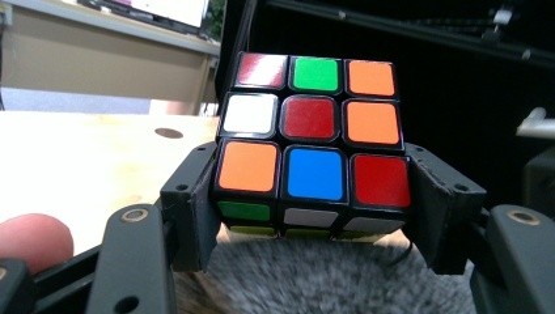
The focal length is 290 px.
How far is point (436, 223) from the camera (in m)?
0.075
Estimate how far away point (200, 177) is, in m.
0.080
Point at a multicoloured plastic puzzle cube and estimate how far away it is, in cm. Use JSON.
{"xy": [310, 169], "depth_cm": 8.8}
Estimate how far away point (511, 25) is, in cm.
97.1
